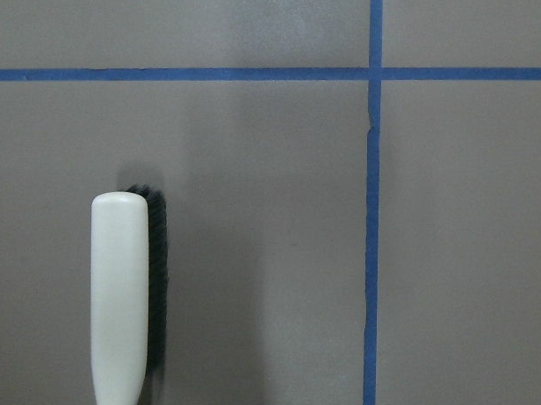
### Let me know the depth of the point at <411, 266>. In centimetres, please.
about 32.6 cm

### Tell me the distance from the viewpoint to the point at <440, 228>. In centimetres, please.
about 32.5 cm

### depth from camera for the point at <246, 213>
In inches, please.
about 13.1 in

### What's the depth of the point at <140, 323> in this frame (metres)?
about 0.284 m

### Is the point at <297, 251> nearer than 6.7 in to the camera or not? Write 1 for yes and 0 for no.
0

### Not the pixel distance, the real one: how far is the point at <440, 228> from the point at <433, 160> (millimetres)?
about 54 mm

